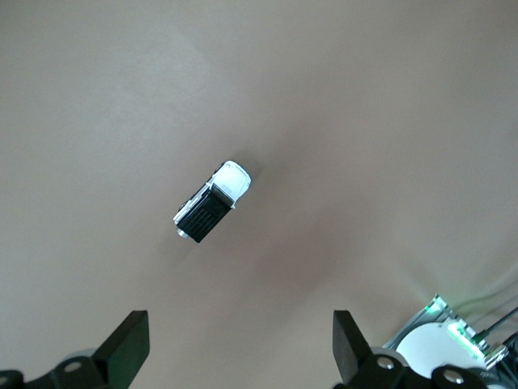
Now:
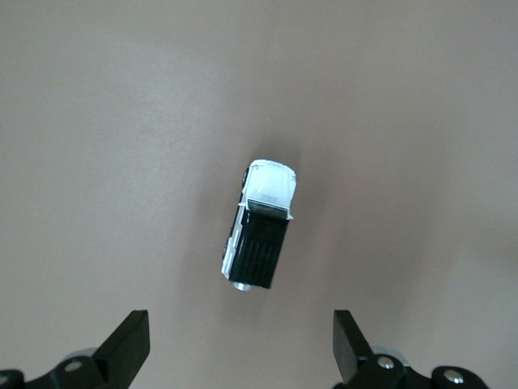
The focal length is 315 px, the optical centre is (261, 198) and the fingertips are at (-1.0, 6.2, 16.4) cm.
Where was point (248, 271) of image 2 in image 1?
[190, 225]
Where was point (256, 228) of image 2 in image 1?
[209, 203]
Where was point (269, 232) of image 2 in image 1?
[216, 209]
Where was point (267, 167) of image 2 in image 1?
[235, 169]
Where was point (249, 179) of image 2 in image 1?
[220, 170]
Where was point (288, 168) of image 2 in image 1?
[248, 176]
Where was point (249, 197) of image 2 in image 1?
[215, 182]
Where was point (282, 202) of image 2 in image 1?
[233, 195]
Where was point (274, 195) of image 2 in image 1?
[230, 189]
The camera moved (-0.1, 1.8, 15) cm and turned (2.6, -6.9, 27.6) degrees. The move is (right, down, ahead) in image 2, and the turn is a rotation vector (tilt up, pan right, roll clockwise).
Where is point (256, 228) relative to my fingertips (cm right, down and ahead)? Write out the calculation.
Same point in image 1: (209, 203)
Lens distortion: small
Corrected for the turn = (209, 203) rotated by (-2.6, 6.9, -27.6) degrees = (257, 231)
Disparity in y = 231 - 228 = 3 px, too small to triangulate
Depth ≈ 30.0 cm
Right of the camera = (x - centre x) · depth / focal length = (256 - 261) · 30.0 / 315 = -0.5 cm
Down from the camera = (y - centre y) · depth / focal length = (228 - 198) · 30.0 / 315 = 2.9 cm
From the fingertips = (right, down, depth) - fingertips = (-0.5, 2.9, 30.0) - (-1.0, 6.2, 16.4) = (0.5, -3.3, 13.6) cm
Would the fingertips close on that exact spot? no
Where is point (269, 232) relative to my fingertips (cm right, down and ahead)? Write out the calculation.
Same point in image 1: (216, 209)
Lens distortion: small
Corrected for the turn = (216, 209) rotated by (-2.6, 6.9, -27.6) degrees = (266, 233)
Disparity in x = 266 - 269 = -3 px, too small to triangulate
Depth ≈ 30.4 cm
Right of the camera = (x - centre x) · depth / focal length = (269 - 261) · 30.4 / 315 = 0.8 cm
Down from the camera = (y - centre y) · depth / focal length = (232 - 198) · 30.4 / 315 = 3.3 cm
From the fingertips = (right, down, depth) - fingertips = (0.8, 3.3, 30.4) - (-1.0, 6.2, 16.4) = (1.8, -2.9, 14.0) cm
Would the fingertips close on that exact spot? no
